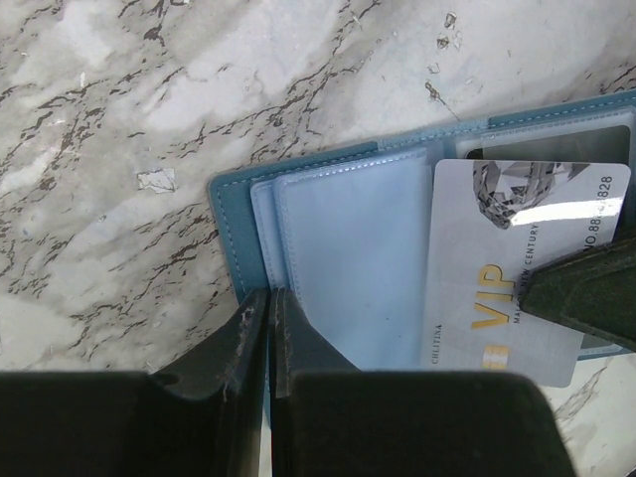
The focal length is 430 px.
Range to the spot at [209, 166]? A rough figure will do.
The spot at [209, 166] sits about 0.14 m away.

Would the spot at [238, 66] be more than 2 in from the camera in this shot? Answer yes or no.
yes

